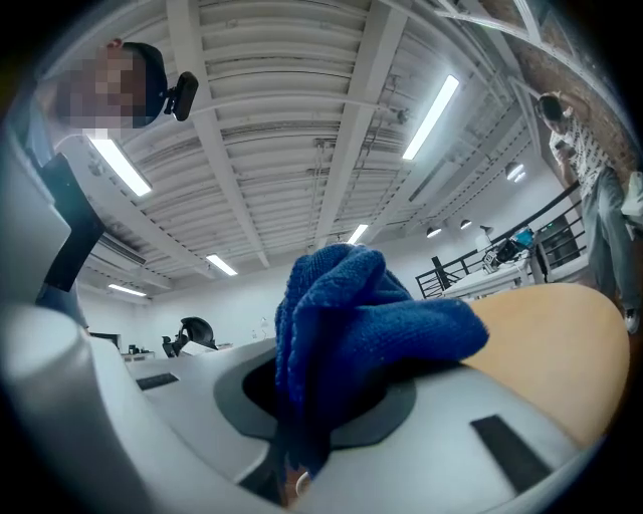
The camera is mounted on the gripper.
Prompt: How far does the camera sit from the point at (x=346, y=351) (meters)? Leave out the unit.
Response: 0.06

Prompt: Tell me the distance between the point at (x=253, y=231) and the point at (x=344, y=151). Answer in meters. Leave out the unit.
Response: 2.03

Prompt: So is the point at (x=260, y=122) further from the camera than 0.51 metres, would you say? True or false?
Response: true

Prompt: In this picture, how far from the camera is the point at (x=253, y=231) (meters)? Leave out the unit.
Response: 2.68

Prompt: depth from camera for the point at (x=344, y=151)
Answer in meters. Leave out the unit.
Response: 1.64

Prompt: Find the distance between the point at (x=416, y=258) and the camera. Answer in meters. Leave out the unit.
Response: 4.22

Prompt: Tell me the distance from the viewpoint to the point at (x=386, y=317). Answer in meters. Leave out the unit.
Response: 0.06

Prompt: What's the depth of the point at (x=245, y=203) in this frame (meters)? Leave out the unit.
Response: 2.21

